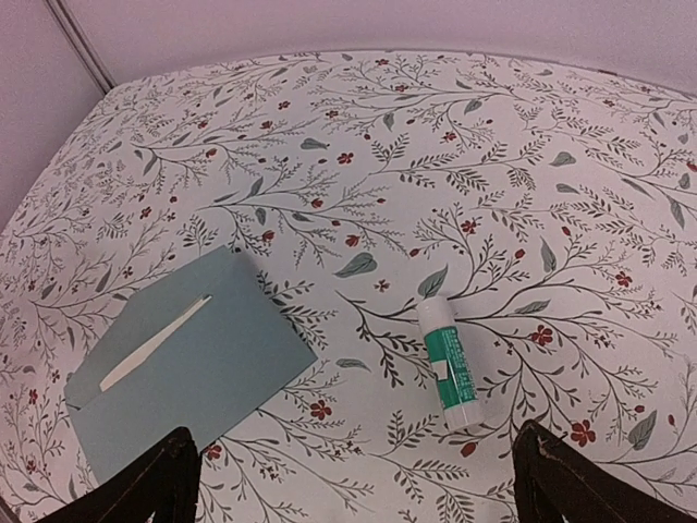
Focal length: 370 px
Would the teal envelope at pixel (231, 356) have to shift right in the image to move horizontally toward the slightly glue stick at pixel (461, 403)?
Yes
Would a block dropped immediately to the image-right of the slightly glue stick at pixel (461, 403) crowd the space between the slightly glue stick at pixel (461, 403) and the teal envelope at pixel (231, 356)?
No
